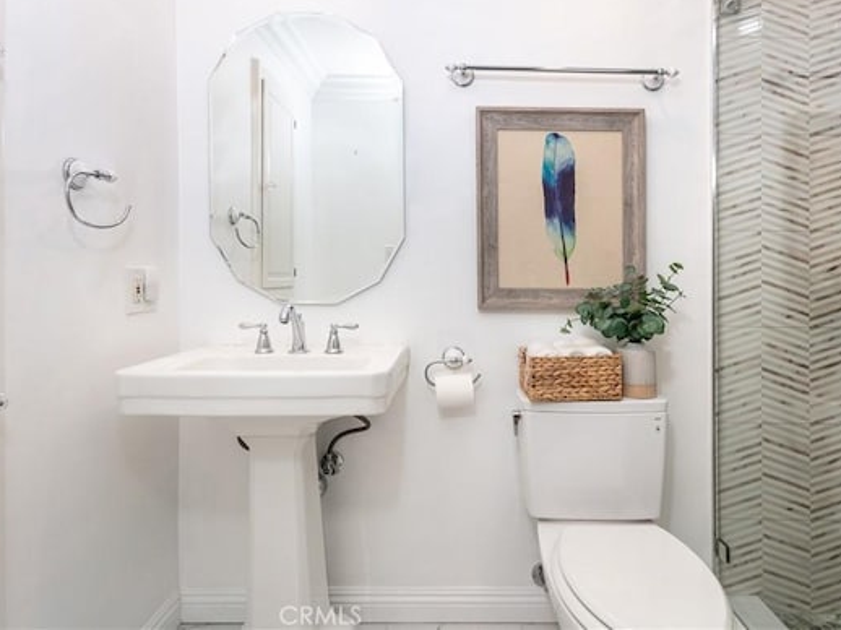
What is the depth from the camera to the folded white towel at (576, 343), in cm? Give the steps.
Edge pixels: (554, 344), (603, 346)
Physical size across the view ≈ 13.4 cm
Size in the image = √((603 − 554)² + (346 − 344)²) = 49 px
Focal length ≈ 530 px
Distance = focal length × physical size ÷ size in the image = 530 × 13.4 ÷ 49 = 144.9 cm
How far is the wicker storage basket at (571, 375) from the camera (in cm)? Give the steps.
Edge pixels: (518, 375), (622, 375)
Physical size across the view ≈ 27.1 cm
Size in the image = 622 − 518 = 104 px
Distance = focal length × physical size ÷ size in the image = 530 × 27.1 ÷ 104 = 138.1 cm
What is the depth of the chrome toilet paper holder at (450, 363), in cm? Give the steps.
Edge pixels: (423, 373), (481, 373)
Physical size across the view ≈ 16.7 cm
Size in the image = 481 − 423 = 58 px
Distance = focal length × physical size ÷ size in the image = 530 × 16.7 ÷ 58 = 152.6 cm
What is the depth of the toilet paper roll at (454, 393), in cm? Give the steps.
Edge pixels: (433, 388), (475, 388)
Physical size across the view ≈ 11.2 cm
Size in the image = 475 − 433 = 42 px
Distance = focal length × physical size ÷ size in the image = 530 × 11.2 ÷ 42 = 141.3 cm
